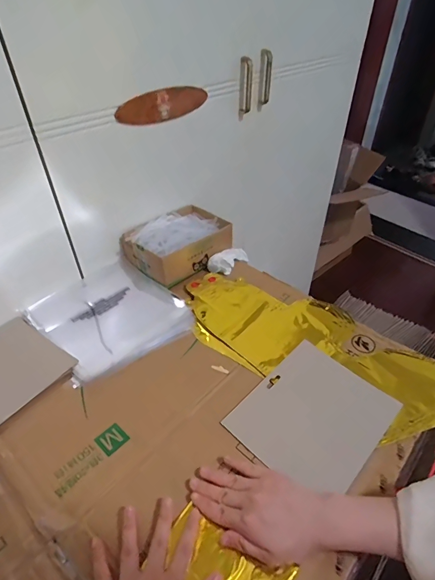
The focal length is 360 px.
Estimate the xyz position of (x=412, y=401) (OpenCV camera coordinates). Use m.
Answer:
(0.279, 0.159, 0.499)

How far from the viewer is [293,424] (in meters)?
0.47

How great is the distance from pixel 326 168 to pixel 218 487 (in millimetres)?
1083

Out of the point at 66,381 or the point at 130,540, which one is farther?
the point at 66,381

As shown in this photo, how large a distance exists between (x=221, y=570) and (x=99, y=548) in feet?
0.41

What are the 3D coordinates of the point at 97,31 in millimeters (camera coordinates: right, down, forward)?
(-188, -405, 576)

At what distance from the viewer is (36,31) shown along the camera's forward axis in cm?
57.5

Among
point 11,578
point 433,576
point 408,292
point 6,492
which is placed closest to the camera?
point 433,576

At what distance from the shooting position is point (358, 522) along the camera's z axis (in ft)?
1.15

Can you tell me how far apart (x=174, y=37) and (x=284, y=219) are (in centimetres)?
78.6

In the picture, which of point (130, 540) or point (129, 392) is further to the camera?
point (129, 392)

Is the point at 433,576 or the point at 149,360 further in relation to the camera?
the point at 149,360

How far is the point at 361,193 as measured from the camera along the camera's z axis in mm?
1640

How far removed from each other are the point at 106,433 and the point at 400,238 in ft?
8.22

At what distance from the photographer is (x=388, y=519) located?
0.35m

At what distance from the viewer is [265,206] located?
1414mm

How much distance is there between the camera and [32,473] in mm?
430

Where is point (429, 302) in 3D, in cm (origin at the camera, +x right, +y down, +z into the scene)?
(109.6, 6.6, 181.2)

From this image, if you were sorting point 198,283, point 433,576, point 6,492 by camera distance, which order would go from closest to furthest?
point 433,576 < point 6,492 < point 198,283

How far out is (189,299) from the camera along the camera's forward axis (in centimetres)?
64.1

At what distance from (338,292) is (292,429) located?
61.58 inches

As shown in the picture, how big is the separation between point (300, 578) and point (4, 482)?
1.131ft

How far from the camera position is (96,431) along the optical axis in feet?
1.54
